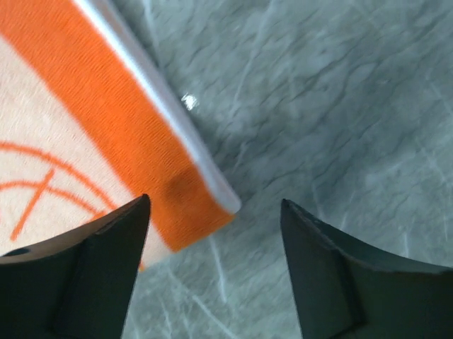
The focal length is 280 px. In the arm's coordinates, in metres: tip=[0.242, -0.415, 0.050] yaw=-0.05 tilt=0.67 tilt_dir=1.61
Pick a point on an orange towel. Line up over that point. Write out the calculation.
Orange towel: at (96, 133)
Going straight down, the gripper lands at: (218, 192)
Offset right in the image ≈ -0.072 m
Offset up in the image ≈ 0.035 m
Image right, in the arm's axes = (cos(yaw), sin(yaw)) = (cos(-0.05), sin(-0.05)) = (0.999, -0.050)
Image up, in the arm's axes = (-sin(yaw), cos(yaw)) = (0.050, 0.999)
Move = offset right × image right + offset up × image up = -0.072 × (0.999, -0.050) + 0.035 × (0.050, 0.999) = (-0.070, 0.039) m
New position = tip + move = (0.242, -0.415) + (-0.070, 0.039) = (0.172, -0.376) m
Length of the move = √((-0.070)² + 0.039²) = 0.080 m
Lined up to begin with (within 0.02 m)? 0.080 ≥ 0.02, so no
